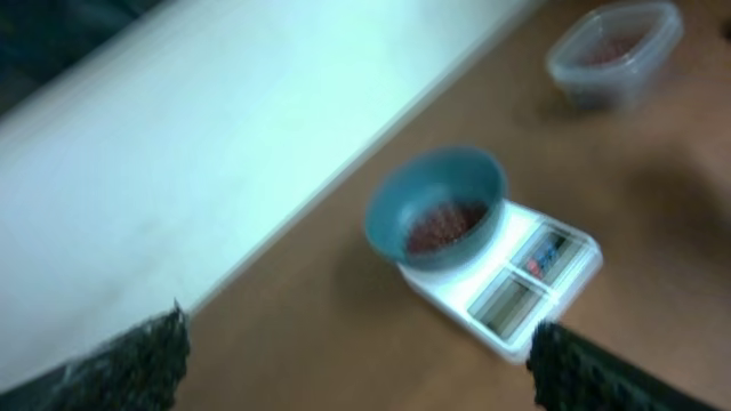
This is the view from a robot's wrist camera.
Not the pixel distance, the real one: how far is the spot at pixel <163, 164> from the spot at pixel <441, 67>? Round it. 58 centimeters
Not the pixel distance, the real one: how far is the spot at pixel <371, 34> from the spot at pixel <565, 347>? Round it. 71 centimeters
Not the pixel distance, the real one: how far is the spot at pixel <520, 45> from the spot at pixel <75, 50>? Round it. 76 centimeters
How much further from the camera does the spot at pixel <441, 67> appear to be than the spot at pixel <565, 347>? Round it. 72 centimeters
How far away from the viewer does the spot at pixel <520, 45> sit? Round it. 76 centimeters
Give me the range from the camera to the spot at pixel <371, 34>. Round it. 69 centimeters
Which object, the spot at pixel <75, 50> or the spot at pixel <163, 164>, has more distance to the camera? the spot at pixel <163, 164>
